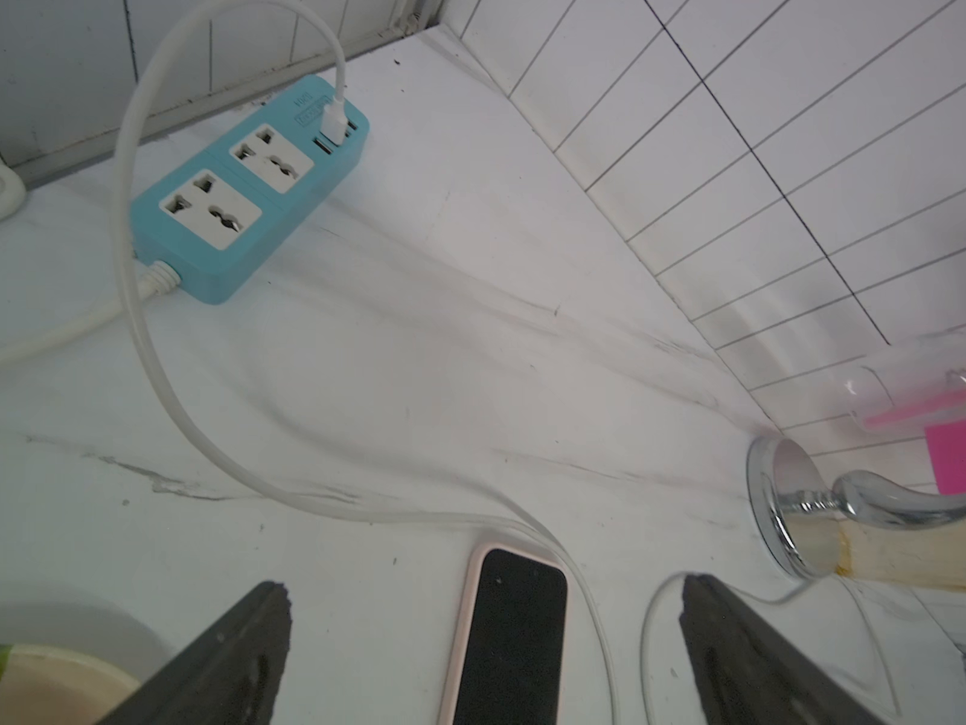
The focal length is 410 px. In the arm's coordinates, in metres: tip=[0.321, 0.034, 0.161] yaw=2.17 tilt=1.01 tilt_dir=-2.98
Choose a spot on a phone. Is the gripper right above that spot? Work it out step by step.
Phone: pixel (501, 688)
Spot straight below the gripper: (311, 569)
Gap right in the image ≈ 0.109 m
Gap up in the image ≈ -0.059 m
Image right, in the arm's axes = (cos(yaw), sin(yaw)) = (cos(2.17), sin(2.17)) = (-0.564, 0.826)
Image up, in the arm's axes = (-sin(yaw), cos(yaw)) = (-0.826, -0.564)
Move = gap right × image right + gap up × image up = 0.109 × (-0.564, 0.826) + (-0.059) × (-0.826, -0.564) = (-0.013, 0.123) m
Goal = tip + move = (0.321, 0.034) + (-0.013, 0.123) = (0.308, 0.157) m
Distance to move = √((-0.013)² + 0.123²) = 0.124 m
Lined up (within 0.02 m)? 0.124 ≥ 0.02, so no
